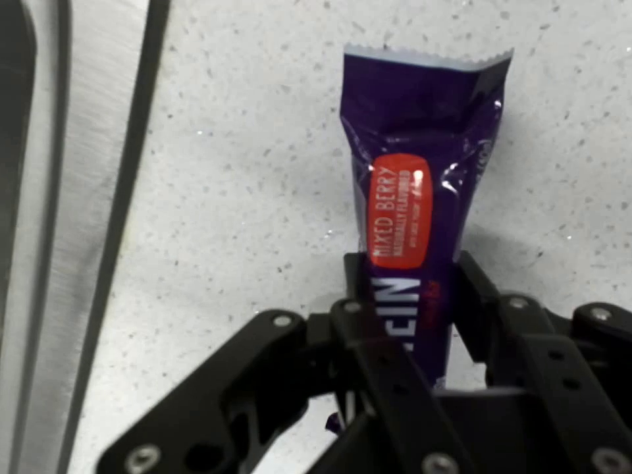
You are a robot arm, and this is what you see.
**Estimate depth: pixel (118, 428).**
Its depth is about 27.3 centimetres.

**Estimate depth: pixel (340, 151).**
Its depth is about 18.7 centimetres.

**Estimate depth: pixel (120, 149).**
Its depth is about 19.5 centimetres.

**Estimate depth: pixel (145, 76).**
Its depth is about 18.3 centimetres.

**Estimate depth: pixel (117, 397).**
Its depth is about 26.3 centimetres.

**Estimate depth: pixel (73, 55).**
Its depth is about 18.2 centimetres.

